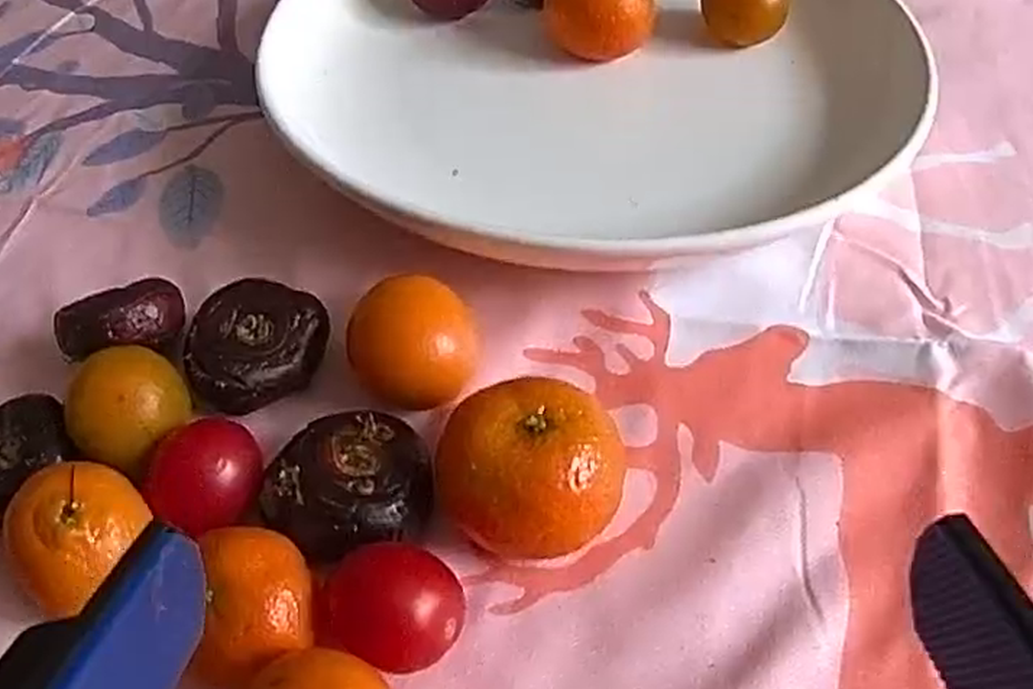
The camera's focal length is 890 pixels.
Input: 2 cm of clearance, enough for the large orange near (531, 455)?
Output: No
Input: which is deeper the smaller orange near (595, 3) or the large orange near (531, 455)
Output: smaller orange
Input: Using depth, how far is the smaller orange near (595, 3) from the wrinkled dark fruit near (346, 481), in centimeters? Digits only.
Output: 20.7
